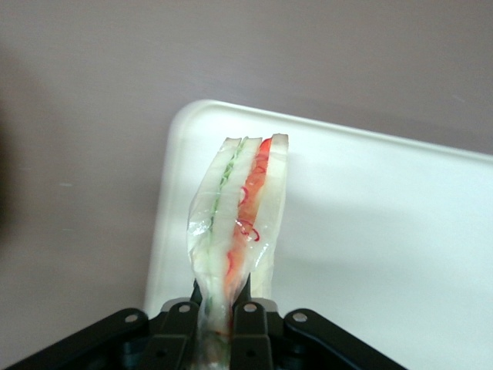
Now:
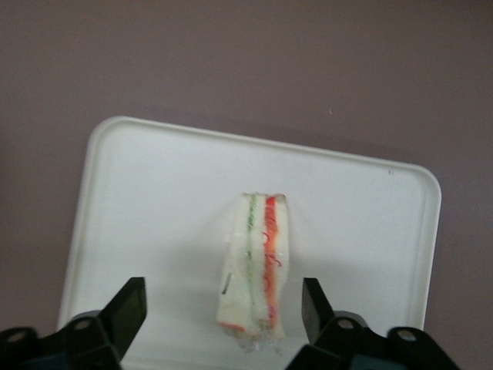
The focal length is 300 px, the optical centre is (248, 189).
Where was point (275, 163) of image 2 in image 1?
[386, 163]
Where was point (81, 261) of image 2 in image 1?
[166, 263]
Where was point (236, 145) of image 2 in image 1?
[342, 140]
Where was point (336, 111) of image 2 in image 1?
[465, 102]
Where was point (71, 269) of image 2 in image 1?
[155, 270]
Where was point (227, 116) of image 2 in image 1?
[335, 104]
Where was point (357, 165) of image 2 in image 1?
[482, 168]
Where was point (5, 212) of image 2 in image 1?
[83, 207]
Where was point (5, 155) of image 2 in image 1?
[80, 143]
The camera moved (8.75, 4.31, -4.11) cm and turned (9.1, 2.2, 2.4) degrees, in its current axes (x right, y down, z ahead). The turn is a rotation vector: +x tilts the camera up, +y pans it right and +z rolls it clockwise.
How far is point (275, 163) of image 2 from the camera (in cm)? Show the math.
Match in image 1: (386, 163)
Lens distortion: small
Corrected for the turn = (386, 163) rotated by (-9.1, -2.2, -2.4) degrees = (372, 205)
Disparity in x = 372 − 275 = 97 px
Pixels from centre = 372 − 248 = 124 px
Depth = (focal length × move right − pixels from centre × move ahead) ÷ disparity = (300 × 8.75 − 124 × (-4.11)) ÷ 97 = (2625 − (-509.64)) ÷ 97 = 3134.64 ÷ 97 = 32.3 cm
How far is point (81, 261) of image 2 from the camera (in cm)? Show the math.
Match in image 1: (166, 263)
Lens distortion: small
Corrected for the turn = (166, 263) rotated by (-9.1, -2.2, -2.4) degrees = (153, 321)
Disparity in x = 153 − 81 = 72 px
Pixels from centre = 153 − 248 = -95 px
Depth = (focal length × move right − pixels from centre × move ahead) ÷ disparity = (300 × 8.75 − (-95) × (-4.11)) ÷ 72 = (2625 − 390.45) ÷ 72 = 2234.55 ÷ 72 = 31.0 cm
